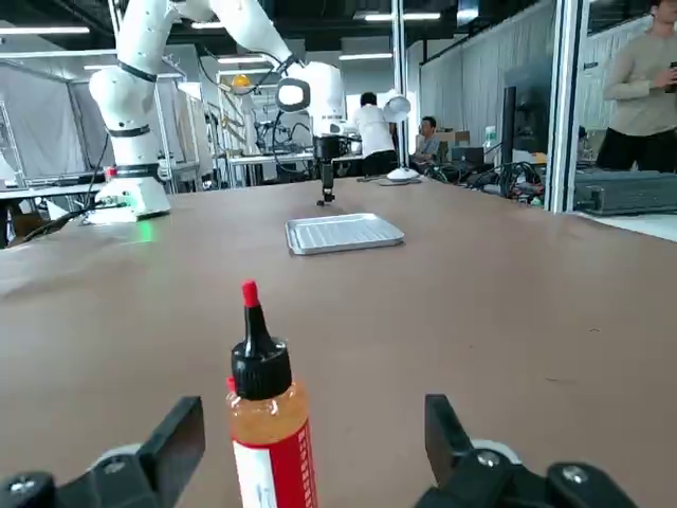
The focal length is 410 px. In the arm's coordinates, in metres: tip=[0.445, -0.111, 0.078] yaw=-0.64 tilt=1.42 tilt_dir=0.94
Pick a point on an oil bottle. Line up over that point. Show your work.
Oil bottle: at (267, 429)
Spot straight below the gripper: below the image
Gap right in the image ≈ -0.019 m
Gap up in the image ≈ -0.005 m (measured parallel to the ground, though from here the point appears above the landing spot)
Image right, in the arm's axes = (cos(yaw), sin(yaw)) = (cos(-0.64), sin(-0.64)) = (0.802, -0.597)
Image up, in the arm's axes = (-sin(yaw), cos(yaw)) = (0.597, 0.802)
Move = gap right × image right + gap up × image up = -0.019 × (0.802, -0.597) + (-0.005) × (0.597, 0.802) = (-0.018, 0.007) m
New position = tip + move = (0.445, -0.111) + (-0.018, 0.007) = (0.427, -0.104) m
Length of the move = √((-0.018)² + 0.007²) = 0.019 m
Lined up before the move (within 0.02 m)? 0.019 < 0.02, so yes
